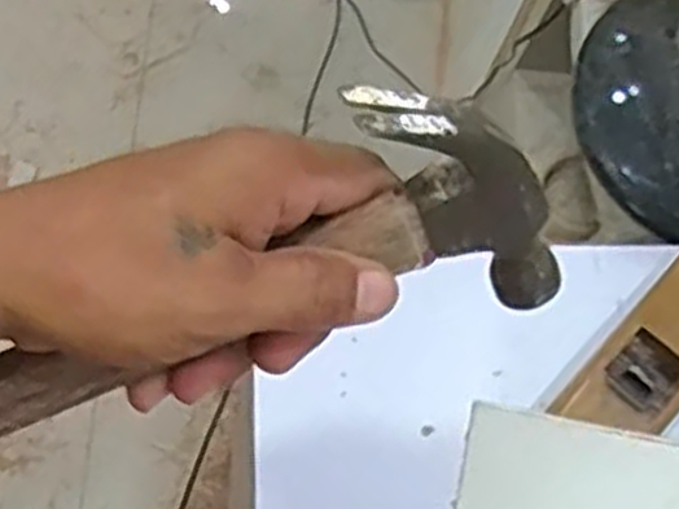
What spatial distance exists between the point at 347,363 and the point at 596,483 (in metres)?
0.330

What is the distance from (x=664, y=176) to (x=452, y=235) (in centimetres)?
65.2

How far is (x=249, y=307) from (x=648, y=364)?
16.79 inches

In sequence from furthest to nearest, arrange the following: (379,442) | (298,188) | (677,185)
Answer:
(677,185) > (379,442) > (298,188)

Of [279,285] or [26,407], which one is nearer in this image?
[279,285]

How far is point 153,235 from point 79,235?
0.021 meters

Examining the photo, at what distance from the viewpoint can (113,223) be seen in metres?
0.282

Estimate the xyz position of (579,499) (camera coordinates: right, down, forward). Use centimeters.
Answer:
(7.6, 7.8, 34.0)

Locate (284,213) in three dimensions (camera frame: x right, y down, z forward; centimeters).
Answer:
(-1.7, -1.3, 30.9)

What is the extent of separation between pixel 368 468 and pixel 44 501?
0.876 meters

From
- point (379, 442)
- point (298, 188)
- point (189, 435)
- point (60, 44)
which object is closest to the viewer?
point (298, 188)

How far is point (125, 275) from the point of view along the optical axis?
28.0 centimetres

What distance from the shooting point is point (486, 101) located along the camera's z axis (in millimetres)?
1316

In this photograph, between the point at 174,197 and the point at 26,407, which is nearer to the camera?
the point at 174,197

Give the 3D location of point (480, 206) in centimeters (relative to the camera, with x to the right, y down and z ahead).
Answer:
(4.3, -1.5, 32.3)

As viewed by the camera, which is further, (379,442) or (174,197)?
(379,442)

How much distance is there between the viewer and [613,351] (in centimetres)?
65.4

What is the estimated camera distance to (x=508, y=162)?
1.028ft

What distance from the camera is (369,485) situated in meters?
0.638

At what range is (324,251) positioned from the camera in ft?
1.062

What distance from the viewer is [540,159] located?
1.170 meters

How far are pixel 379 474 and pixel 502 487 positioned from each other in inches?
11.91

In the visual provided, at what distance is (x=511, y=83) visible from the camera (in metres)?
1.262
